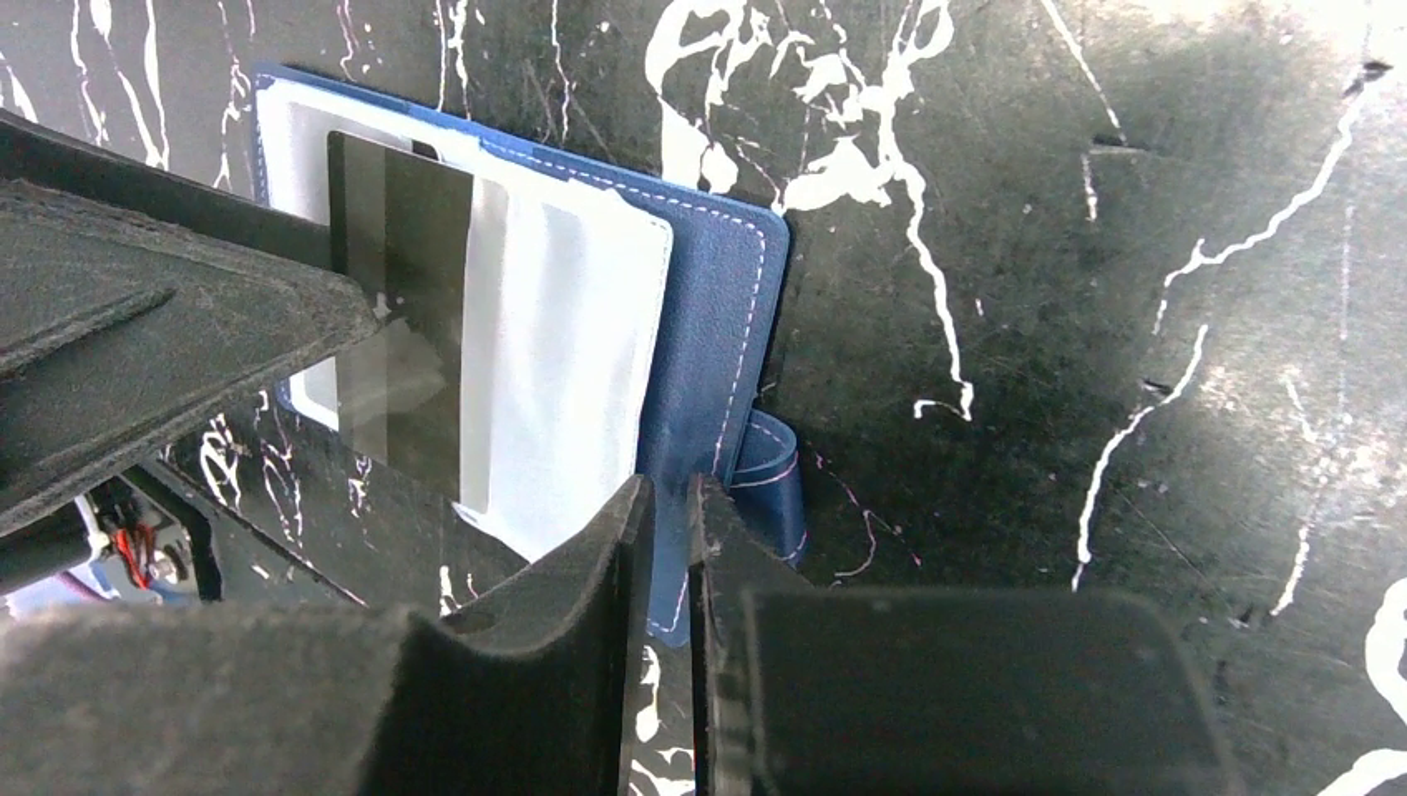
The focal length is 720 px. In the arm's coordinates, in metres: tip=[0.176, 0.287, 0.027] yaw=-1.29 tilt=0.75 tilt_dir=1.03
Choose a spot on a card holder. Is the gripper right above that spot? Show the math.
Card holder: pixel (705, 435)
Going straight down, the gripper lands at: (703, 465)
Gap right in the picture ≈ 0.004 m
Gap up in the picture ≈ 0.009 m
Picture right, in the arm's axes = (cos(yaw), sin(yaw)) = (cos(-1.29), sin(-1.29)) = (0.277, -0.961)
Picture up, in the arm's axes = (-sin(yaw), cos(yaw)) = (0.961, 0.277)
Move = gap right × picture right + gap up × picture up = 0.004 × (0.277, -0.961) + 0.009 × (0.961, 0.277) = (0.010, -0.001) m
New position = tip + move = (0.176, 0.287) + (0.010, -0.001) = (0.186, 0.286) m
Length of the move = √(0.010² + (-0.001)²) = 0.010 m
Lined up (within 0.02 m)? 0.010 < 0.02, so yes
